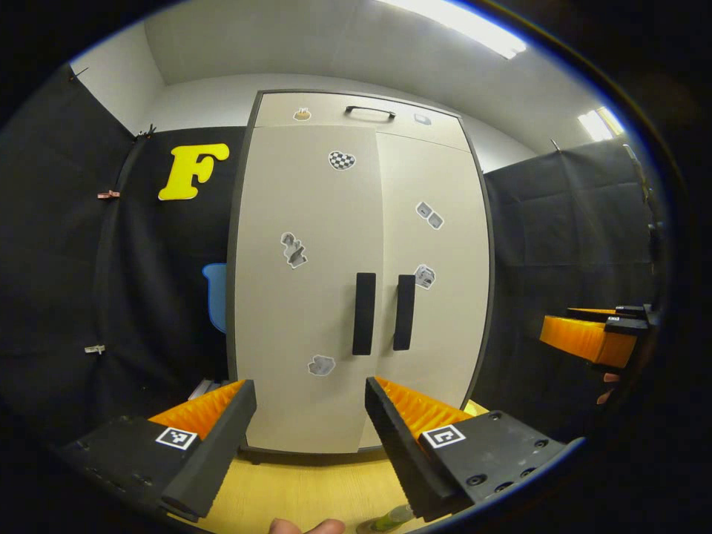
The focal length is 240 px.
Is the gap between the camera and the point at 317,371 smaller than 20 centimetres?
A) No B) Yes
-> A
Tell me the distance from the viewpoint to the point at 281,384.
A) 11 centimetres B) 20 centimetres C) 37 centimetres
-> C
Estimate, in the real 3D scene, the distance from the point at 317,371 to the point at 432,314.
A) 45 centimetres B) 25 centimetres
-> B
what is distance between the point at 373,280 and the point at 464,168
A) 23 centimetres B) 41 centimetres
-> B
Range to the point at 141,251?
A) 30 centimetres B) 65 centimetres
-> B
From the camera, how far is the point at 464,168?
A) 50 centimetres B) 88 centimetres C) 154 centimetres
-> A
